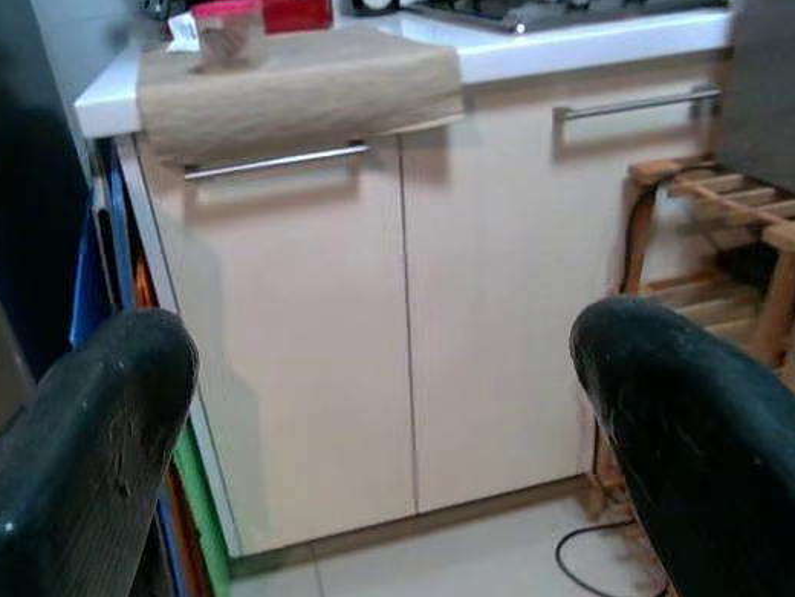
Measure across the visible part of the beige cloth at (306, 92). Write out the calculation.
Actual span ≈ 32.9 cm
Endpoints: (141, 112), (459, 74)
Span in pixels = √((459 − 141)² + (112 − 74)²) = 320 px
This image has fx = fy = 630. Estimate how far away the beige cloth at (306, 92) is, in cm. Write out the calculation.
Distance from the camera = focal length × actual span / span in pixels = 630 × 32.9 / 320 = 64.8 cm
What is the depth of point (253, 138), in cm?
64.8
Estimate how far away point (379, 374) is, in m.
0.843
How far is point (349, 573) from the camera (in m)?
0.988
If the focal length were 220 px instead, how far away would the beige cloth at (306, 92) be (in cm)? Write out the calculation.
Distance from the camera = focal length × actual span / span in pixels = 220 × 32.9 / 320 = 22.6 cm
